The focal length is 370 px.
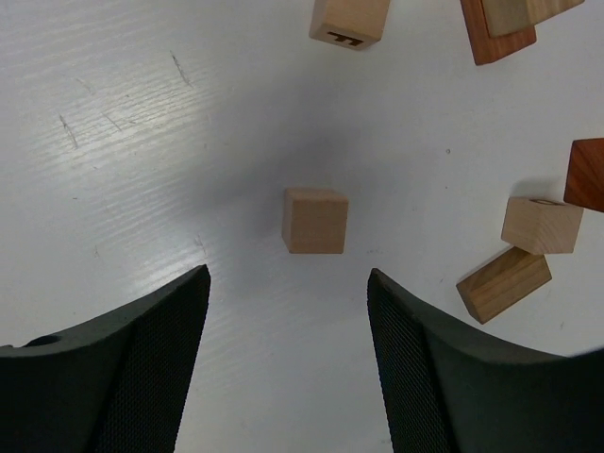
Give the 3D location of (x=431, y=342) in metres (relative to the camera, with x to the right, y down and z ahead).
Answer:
(0.027, 0.024, 0.076)

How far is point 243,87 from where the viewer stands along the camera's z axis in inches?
7.63

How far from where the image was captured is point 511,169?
0.238 metres

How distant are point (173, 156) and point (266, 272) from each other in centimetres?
8.6

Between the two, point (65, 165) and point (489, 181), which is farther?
point (489, 181)

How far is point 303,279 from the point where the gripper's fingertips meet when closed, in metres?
0.085

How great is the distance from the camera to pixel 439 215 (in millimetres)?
238

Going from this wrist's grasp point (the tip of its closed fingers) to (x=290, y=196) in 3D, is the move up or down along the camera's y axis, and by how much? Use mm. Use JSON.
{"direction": "up", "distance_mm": 35}

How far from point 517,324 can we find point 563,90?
16.6 cm

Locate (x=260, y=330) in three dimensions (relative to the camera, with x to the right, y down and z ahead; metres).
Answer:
(-0.026, 0.065, 0.237)

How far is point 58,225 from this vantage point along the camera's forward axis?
0.643 feet

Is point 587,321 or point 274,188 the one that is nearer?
point 274,188

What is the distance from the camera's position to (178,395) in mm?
114

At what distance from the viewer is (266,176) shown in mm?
209

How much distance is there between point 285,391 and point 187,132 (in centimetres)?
18.0

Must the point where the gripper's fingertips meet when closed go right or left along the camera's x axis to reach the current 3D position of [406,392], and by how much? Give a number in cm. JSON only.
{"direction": "right", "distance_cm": 3.2}

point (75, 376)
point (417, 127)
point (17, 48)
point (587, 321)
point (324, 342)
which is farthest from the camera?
point (587, 321)

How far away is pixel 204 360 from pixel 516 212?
22.3 cm

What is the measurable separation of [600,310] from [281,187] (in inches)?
10.85

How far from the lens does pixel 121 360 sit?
0.079 meters

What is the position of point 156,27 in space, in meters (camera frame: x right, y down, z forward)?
(-0.070, -0.098, 0.178)

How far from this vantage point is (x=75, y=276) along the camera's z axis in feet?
0.674

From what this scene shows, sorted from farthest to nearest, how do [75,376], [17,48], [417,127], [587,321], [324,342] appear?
[587,321], [324,342], [417,127], [17,48], [75,376]

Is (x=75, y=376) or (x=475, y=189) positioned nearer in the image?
(x=75, y=376)

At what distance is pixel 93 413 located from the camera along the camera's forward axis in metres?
0.069

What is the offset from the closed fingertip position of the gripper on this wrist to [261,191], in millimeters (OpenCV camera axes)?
(-16, -39, 62)

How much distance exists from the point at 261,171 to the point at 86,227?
100 millimetres
